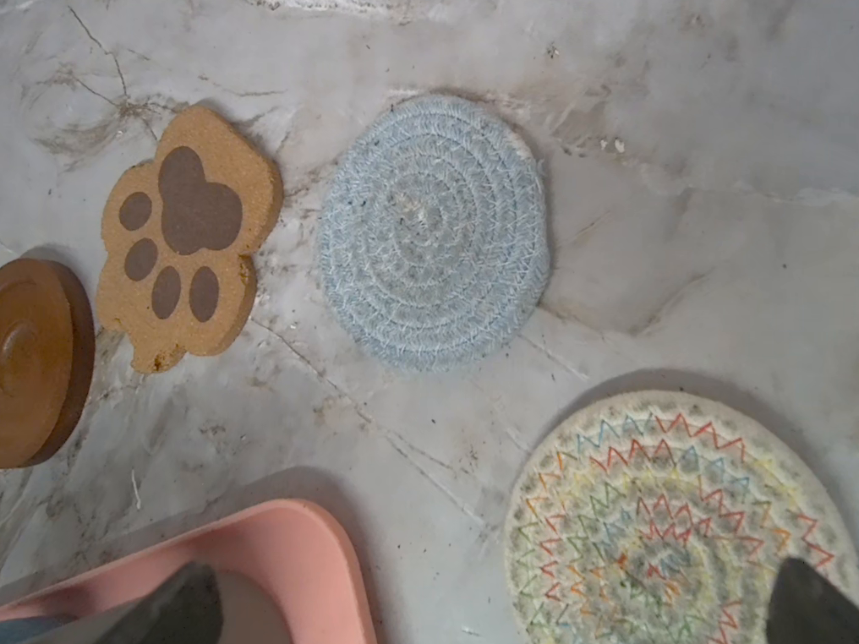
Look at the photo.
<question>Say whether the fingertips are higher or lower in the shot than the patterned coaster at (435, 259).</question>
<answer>Lower</answer>
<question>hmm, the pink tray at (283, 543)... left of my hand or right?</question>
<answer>Left</answer>
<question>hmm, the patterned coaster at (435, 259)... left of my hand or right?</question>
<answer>Left</answer>
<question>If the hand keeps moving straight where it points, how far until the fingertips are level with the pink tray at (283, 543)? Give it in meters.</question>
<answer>Approx. 0.100 meters</answer>
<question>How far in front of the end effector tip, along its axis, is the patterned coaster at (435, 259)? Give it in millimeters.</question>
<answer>Approx. 143 millimeters</answer>
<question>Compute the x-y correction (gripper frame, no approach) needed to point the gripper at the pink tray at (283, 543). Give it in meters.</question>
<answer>Left 0.088 meters, then down 0.113 meters</answer>
